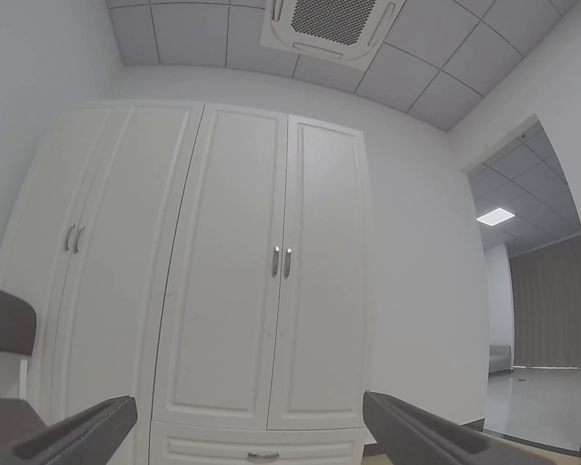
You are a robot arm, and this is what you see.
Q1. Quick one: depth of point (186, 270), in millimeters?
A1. 793 millimeters

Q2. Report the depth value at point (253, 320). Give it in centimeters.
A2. 79.7 centimeters

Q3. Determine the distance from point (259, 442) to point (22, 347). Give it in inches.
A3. 35.4 inches

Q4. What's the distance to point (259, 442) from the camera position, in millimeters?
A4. 645 millimeters

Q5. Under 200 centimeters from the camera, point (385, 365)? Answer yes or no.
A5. Yes

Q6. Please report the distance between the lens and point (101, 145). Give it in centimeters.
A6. 87.4 centimeters

